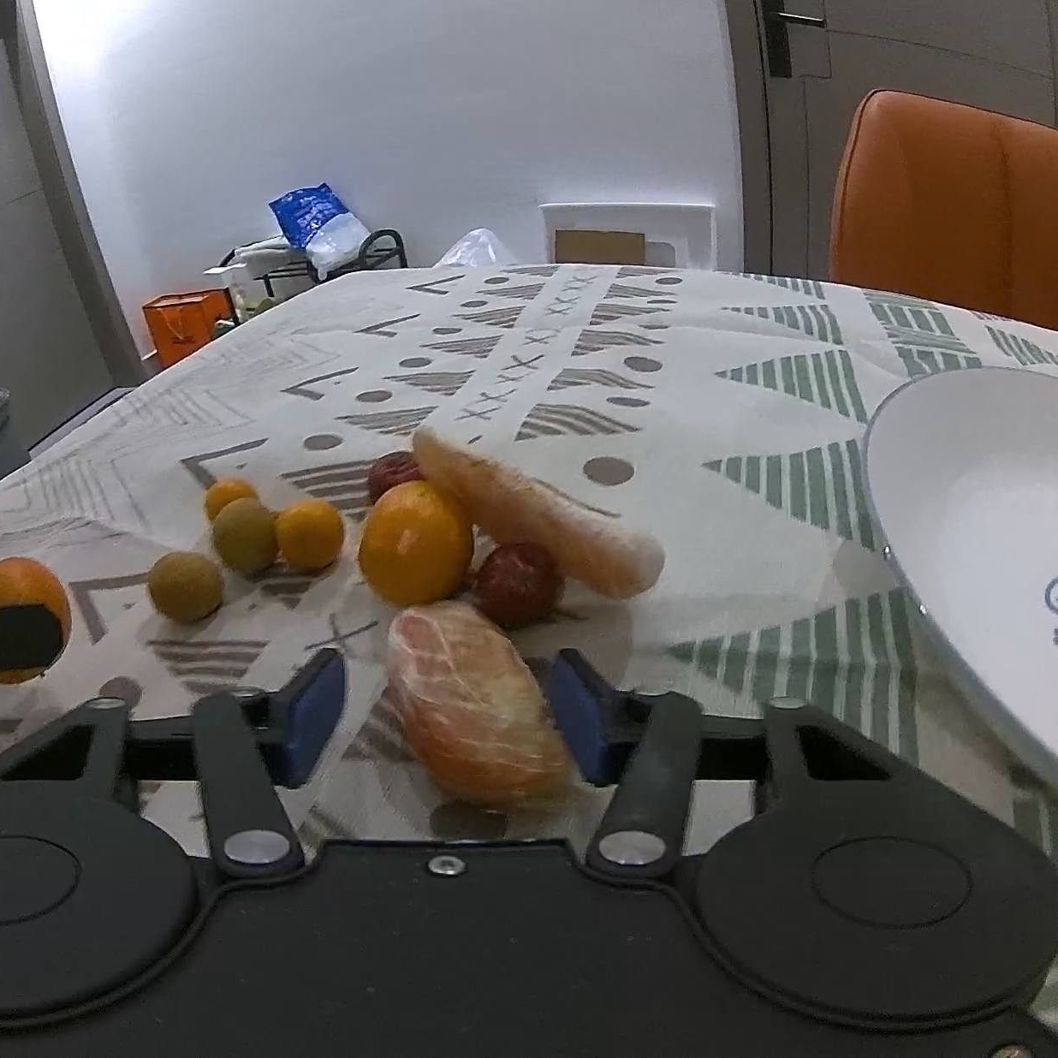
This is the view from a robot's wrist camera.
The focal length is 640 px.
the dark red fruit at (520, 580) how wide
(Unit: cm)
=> 2.5 centimeters
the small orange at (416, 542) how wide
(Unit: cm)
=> 3.3 centimeters
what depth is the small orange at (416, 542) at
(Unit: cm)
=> 18.5 centimeters
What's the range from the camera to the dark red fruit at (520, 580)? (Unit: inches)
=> 7.0 inches
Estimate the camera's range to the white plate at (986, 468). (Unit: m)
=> 0.174 meters
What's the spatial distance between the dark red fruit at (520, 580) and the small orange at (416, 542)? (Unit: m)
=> 0.032 meters
